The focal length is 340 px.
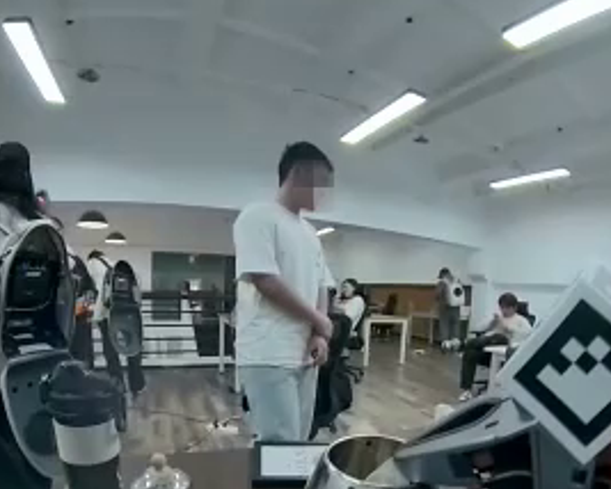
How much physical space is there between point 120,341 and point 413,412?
278.2 centimetres

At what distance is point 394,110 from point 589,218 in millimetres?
3874

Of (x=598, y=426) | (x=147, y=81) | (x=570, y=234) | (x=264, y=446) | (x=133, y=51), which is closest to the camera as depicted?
(x=598, y=426)

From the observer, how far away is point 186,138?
181.00 inches

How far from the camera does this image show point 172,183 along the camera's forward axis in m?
4.481

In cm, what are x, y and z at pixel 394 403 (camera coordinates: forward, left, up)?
(316.4, -92.5, -156.6)

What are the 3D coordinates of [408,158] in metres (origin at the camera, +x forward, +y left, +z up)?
(5.918, -1.715, 1.487)

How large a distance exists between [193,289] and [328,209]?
2358 millimetres

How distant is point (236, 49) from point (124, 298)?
3039mm

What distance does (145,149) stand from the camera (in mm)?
4354

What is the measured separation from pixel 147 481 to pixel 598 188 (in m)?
6.562

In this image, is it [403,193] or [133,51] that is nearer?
[133,51]

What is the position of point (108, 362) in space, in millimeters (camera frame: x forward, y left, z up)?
(2831, 1863, -1023)

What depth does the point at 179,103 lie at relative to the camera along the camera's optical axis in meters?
4.559

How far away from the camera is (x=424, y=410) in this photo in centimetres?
298.1

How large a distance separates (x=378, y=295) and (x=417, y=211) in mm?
1676

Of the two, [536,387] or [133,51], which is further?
[133,51]

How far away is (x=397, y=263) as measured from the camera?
6.465 m

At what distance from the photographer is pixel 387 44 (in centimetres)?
364.0

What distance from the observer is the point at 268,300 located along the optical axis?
4.028 feet

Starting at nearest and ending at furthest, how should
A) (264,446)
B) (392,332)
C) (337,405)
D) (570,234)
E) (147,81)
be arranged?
1. (264,446)
2. (337,405)
3. (147,81)
4. (570,234)
5. (392,332)

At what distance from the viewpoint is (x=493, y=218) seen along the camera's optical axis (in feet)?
20.504
